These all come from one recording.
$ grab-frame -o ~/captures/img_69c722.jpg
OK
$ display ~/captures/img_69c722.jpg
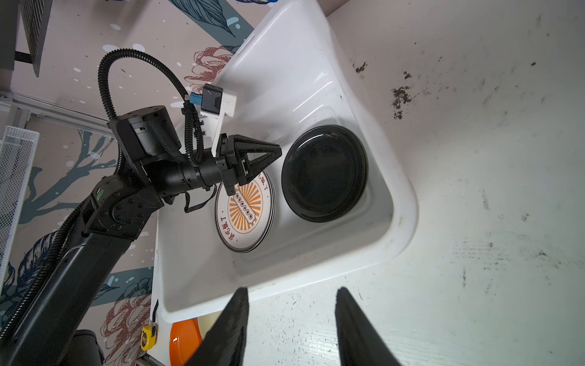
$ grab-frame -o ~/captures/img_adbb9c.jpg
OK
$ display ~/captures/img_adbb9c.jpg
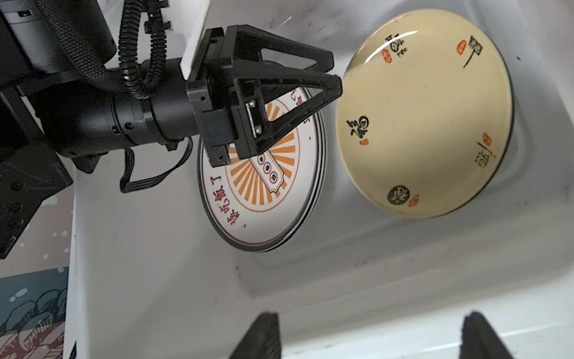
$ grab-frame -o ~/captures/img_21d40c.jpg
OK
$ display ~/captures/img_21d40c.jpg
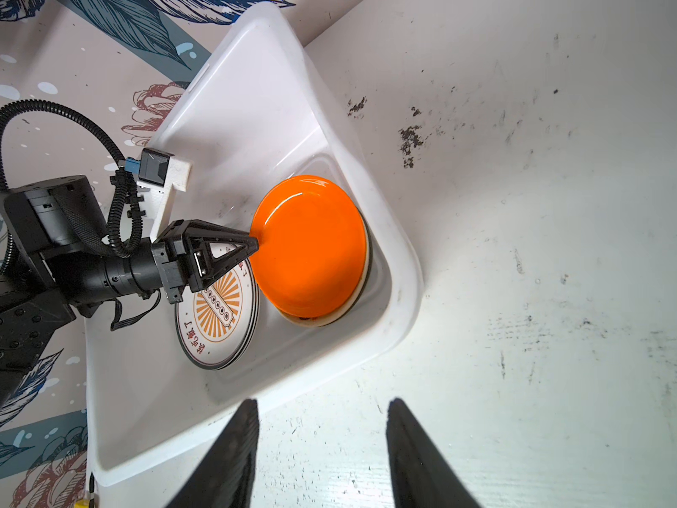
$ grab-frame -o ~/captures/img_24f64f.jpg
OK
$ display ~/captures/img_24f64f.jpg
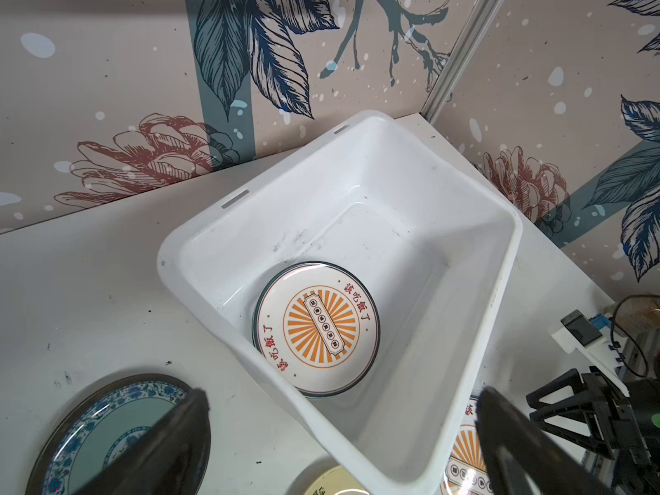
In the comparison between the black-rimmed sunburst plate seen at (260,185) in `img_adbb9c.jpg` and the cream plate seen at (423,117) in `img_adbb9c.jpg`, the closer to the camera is the cream plate.
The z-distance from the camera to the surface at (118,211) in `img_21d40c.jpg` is 11.0 inches.
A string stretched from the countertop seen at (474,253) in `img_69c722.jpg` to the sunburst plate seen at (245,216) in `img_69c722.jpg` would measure 14.5 inches.
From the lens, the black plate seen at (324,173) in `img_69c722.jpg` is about 13.4 inches away.
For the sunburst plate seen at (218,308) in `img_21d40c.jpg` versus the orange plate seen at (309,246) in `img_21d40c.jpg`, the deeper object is the sunburst plate.
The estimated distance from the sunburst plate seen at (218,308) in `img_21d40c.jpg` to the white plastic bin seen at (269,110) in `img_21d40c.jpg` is 10.6 inches.
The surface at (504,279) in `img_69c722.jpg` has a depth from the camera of 8.4 inches.
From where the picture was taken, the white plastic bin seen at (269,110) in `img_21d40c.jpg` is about 13.4 inches away.
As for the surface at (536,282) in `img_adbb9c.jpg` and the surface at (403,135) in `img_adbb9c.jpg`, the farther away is the surface at (403,135) in `img_adbb9c.jpg`.
